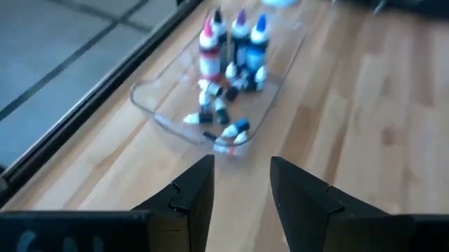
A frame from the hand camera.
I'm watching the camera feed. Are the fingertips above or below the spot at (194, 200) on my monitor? Above.
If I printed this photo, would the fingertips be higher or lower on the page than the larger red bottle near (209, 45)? Lower.
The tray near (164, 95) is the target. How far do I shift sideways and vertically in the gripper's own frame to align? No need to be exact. Left 0.13 m, down 0.03 m.
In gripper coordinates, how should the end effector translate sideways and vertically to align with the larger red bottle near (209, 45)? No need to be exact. Left 0.04 m, up 0.06 m.
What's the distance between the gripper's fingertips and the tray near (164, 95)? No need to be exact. 0.34 m.
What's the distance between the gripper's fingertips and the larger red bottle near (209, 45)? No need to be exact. 0.30 m.
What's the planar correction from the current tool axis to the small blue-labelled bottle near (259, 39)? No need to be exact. Right 0.04 m, up 0.07 m.
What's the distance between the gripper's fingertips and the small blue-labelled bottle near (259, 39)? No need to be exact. 0.31 m.
